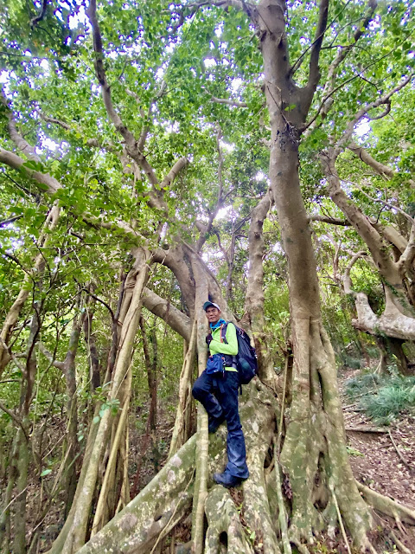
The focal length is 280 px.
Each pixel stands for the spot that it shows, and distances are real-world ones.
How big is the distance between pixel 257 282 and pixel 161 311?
180 centimetres

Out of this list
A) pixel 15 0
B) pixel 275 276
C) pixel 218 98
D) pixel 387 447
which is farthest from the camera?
pixel 275 276

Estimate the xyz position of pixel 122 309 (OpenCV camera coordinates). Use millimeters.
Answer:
(-1166, 444, 3803)

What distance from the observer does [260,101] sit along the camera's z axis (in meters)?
5.54

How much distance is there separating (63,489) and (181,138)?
595 cm

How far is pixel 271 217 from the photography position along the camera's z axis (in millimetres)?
7602

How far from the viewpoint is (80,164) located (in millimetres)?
2902

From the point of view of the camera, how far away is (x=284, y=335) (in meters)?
4.07

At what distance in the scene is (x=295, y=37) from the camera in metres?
3.99

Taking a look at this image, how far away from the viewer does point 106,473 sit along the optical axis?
2686mm

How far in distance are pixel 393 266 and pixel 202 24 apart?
6.13 m

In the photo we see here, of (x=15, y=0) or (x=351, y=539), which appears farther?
(x=15, y=0)

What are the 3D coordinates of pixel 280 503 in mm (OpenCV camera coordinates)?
(650, 2012, 2471)

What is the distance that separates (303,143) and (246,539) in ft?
12.8

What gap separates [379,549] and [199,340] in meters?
2.52

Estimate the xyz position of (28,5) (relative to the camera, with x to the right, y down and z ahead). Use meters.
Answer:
(-1.70, -2.59, 2.65)

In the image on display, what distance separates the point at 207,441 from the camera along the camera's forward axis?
276 centimetres

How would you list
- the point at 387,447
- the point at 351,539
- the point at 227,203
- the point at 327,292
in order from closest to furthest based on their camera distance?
the point at 351,539 → the point at 387,447 → the point at 227,203 → the point at 327,292

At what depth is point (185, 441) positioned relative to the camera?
3395mm

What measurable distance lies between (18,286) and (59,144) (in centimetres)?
514

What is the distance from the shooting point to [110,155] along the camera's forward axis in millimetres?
5473

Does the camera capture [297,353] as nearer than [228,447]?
No
